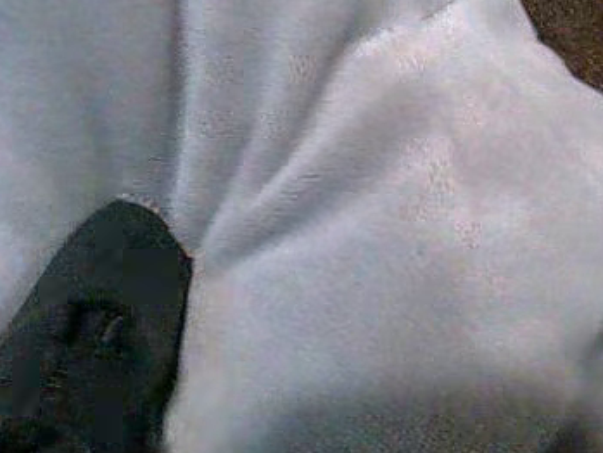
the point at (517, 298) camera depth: 8 centimeters
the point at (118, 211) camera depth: 10 centimeters
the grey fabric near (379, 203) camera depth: 9 centimeters
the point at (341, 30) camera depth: 9 centimeters
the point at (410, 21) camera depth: 10 centimeters
